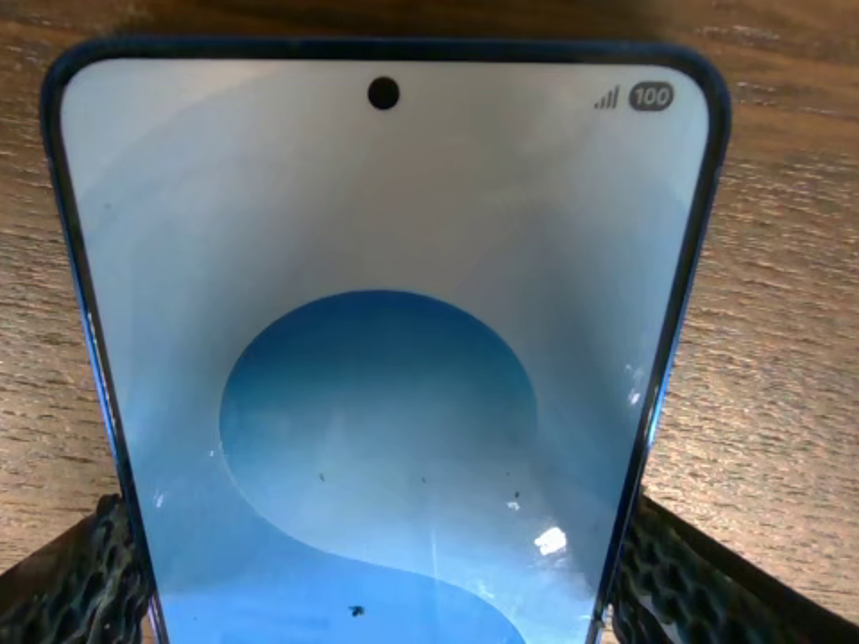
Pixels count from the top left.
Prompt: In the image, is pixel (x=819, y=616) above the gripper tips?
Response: no

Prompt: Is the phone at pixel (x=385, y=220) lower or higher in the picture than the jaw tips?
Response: higher

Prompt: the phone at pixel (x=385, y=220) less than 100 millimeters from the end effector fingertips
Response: yes

